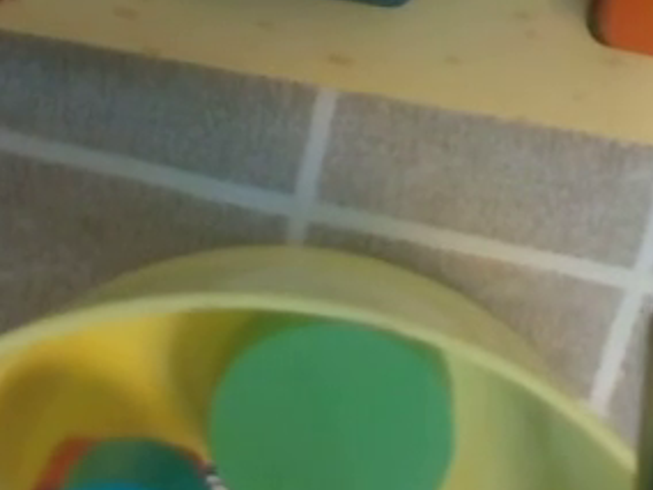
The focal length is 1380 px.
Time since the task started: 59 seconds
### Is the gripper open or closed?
Can't tell, it isn't clearly visible

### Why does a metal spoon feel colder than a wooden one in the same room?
Metal conducts heat away from your hand faster than wood does.

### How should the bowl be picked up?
Grip its rim and keep it level

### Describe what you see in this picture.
A pale yellow bowl holding a round green item and some other colourful things sits on a grey tiled surface with pale lines, near a light wood-coloured strip.

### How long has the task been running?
59 seconds

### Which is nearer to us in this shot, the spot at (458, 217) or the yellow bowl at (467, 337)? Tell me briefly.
Should be the yellow bowl at (467, 337).

